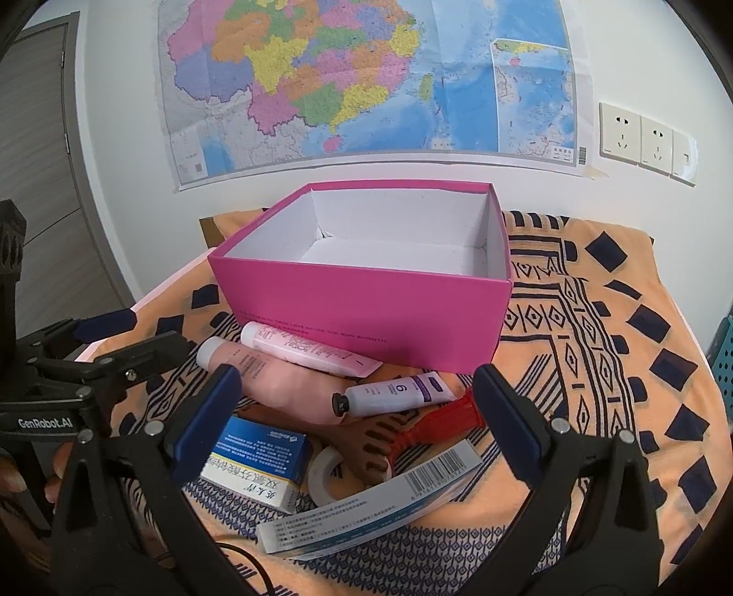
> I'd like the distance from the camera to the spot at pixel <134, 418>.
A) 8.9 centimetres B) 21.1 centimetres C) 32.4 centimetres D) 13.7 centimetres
B) 21.1 centimetres
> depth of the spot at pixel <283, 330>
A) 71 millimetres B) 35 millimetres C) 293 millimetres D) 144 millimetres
C) 293 millimetres
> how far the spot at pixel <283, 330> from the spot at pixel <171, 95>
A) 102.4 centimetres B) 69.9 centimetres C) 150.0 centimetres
B) 69.9 centimetres
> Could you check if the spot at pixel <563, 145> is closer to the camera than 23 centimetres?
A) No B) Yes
A) No
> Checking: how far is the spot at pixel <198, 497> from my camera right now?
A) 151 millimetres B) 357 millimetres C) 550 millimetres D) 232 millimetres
A) 151 millimetres
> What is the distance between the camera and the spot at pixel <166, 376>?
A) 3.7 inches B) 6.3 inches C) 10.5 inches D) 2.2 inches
C) 10.5 inches
